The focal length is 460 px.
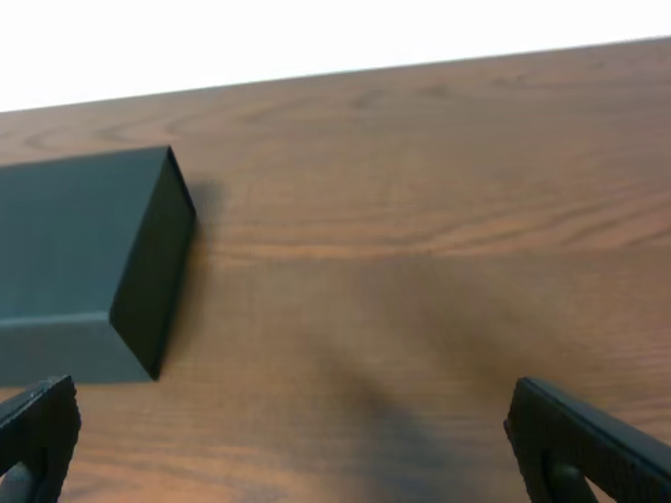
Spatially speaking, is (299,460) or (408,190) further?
(408,190)

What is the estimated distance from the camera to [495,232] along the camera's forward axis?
393 mm

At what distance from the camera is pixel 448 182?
443 millimetres

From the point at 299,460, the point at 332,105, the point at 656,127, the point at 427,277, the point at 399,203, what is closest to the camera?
the point at 299,460

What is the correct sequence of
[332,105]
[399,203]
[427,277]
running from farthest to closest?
[332,105], [399,203], [427,277]

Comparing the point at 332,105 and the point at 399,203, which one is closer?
the point at 399,203

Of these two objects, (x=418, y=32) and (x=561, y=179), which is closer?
(x=561, y=179)

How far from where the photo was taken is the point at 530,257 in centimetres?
37.1

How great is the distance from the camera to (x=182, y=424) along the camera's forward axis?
29.4 cm

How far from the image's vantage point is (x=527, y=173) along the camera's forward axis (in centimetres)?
44.1

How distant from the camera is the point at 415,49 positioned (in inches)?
23.37

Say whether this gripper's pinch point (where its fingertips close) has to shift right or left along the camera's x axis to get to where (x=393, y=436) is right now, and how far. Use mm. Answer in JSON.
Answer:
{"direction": "right", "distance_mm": 45}

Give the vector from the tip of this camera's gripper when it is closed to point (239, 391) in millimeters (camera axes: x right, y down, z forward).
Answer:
(-56, 62, 213)

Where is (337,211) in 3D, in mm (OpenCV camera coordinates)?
(1, -37, 428)

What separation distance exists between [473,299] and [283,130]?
306 mm

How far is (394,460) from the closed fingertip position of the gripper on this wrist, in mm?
203

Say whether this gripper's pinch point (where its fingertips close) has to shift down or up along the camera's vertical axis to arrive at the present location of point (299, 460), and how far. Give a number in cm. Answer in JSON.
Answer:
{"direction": "down", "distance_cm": 9.2}

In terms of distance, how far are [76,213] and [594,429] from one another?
1.139ft

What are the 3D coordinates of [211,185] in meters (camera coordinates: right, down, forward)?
(-0.132, -0.071, 0.472)

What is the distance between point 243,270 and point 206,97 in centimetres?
34.1

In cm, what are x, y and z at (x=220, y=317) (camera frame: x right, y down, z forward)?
(-9.1, 5.2, 35.1)

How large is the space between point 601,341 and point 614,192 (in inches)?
6.36

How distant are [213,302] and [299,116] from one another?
0.285 meters

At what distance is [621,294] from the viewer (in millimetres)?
342

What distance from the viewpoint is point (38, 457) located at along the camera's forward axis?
0.078 m

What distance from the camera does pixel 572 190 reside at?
1.381 feet

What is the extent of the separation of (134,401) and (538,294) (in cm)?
30.1
